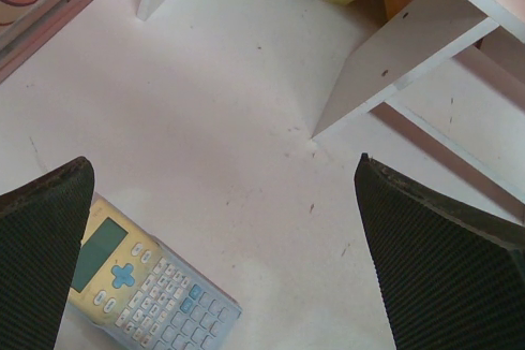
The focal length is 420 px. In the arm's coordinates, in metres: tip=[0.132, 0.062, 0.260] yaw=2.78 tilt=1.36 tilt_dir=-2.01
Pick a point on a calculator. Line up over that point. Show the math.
Calculator: at (136, 290)
Where the gripper would land: (119, 260)
Gap right in the picture ~ 0.016 m
Gap up in the picture ~ -0.023 m
Picture right, in the arm's axes = (cos(yaw), sin(yaw)) = (cos(2.78), sin(2.78)) = (-0.935, 0.354)
Picture up, in the arm's axes = (-sin(yaw), cos(yaw)) = (-0.354, -0.935)
Move = gap right * picture right + gap up * picture up = 0.016 * (-0.935, 0.354) + (-0.023) * (-0.354, -0.935) = (-0.007, 0.027) m
Target = tip + move = (0.132, 0.062) + (-0.007, 0.027) = (0.125, 0.089) m
Distance to move = sqrt((-0.007)**2 + 0.027**2) = 0.028 m
Already lined up (within 0.02 m)? 0.028 >= 0.02, so no
